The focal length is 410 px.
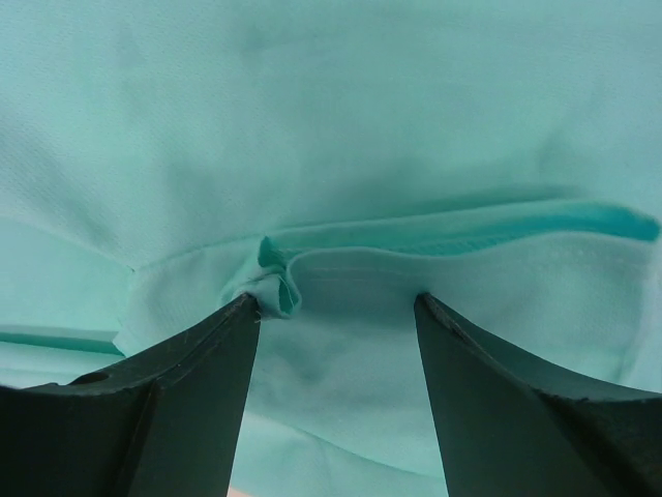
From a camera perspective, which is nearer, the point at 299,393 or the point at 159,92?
the point at 159,92

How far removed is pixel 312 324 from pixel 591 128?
12.0cm

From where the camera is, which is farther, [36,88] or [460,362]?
[36,88]

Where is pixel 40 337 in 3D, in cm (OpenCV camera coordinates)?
(-12.9, 3.5, 17.3)

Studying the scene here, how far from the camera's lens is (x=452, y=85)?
131mm

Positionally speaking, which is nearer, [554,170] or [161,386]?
[161,386]

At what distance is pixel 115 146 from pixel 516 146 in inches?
5.39

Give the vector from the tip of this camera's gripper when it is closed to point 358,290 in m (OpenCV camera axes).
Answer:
(0.009, -0.005, 0.002)

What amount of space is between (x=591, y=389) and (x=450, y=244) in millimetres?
89

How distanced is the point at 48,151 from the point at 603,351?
21.6 centimetres

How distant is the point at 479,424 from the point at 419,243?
0.077 metres

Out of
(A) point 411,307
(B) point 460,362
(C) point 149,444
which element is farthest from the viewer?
(A) point 411,307

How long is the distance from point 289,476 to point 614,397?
0.596ft

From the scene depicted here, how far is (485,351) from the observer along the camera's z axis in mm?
90

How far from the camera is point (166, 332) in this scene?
0.165 metres

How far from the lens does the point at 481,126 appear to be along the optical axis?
0.136 metres

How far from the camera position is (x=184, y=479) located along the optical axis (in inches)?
3.17

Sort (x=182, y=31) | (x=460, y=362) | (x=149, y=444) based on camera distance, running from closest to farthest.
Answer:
(x=149, y=444), (x=460, y=362), (x=182, y=31)

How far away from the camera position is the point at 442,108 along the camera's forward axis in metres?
0.134

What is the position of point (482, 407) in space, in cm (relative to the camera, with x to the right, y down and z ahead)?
(2.9, 3.1, 8.1)

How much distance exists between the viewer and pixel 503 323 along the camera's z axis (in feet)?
0.508

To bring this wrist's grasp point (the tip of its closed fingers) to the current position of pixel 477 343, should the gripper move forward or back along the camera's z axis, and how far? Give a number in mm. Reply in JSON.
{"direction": "back", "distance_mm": 54}

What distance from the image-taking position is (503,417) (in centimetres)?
7.1

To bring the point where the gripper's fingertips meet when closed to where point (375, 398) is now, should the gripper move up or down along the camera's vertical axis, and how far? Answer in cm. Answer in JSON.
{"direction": "down", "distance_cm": 4.2}

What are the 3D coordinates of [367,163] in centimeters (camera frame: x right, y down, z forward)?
(1.0, -3.2, 14.2)

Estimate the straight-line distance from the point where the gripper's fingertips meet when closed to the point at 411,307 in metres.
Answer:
0.029

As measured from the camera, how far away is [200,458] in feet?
0.290
